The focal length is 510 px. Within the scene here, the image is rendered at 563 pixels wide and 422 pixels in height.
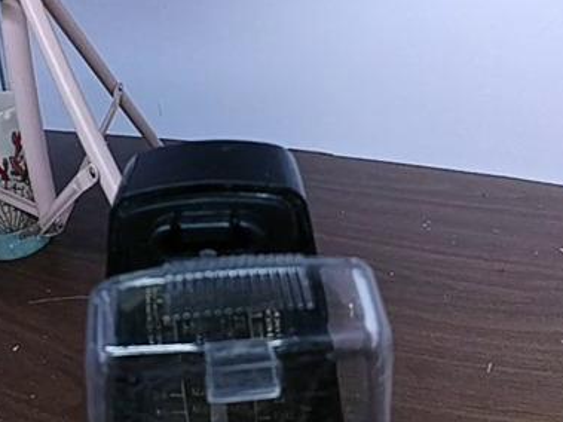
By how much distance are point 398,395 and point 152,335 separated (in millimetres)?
264

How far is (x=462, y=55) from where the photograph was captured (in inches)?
21.32

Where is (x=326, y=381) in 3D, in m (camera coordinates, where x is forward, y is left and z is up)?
(0.068, -0.006, -0.024)

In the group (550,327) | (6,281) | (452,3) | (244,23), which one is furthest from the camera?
(244,23)

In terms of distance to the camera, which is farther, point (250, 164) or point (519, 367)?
point (519, 367)

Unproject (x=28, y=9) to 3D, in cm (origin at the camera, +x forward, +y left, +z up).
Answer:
(27.4, 15.8, 12.8)

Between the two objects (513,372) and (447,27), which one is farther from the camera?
(447,27)

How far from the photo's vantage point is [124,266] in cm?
8.9

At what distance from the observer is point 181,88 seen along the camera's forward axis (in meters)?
0.659

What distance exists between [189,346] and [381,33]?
1.830ft

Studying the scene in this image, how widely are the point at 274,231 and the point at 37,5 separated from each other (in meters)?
0.274

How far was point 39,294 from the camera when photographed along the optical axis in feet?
1.220

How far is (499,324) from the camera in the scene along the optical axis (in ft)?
1.139

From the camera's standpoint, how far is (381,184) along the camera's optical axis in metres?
0.554

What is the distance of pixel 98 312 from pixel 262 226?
1.39 inches

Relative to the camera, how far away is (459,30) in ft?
1.740

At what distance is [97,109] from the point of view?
69.9cm

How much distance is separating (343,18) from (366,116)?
122 millimetres

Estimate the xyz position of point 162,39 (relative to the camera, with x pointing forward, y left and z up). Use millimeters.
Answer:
(636, 156, 230)

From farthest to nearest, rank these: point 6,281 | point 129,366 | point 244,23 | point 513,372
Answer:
point 244,23, point 6,281, point 513,372, point 129,366

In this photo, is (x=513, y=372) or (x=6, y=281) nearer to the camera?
(x=513, y=372)

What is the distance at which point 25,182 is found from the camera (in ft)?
1.281

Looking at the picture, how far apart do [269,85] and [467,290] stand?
36.5cm
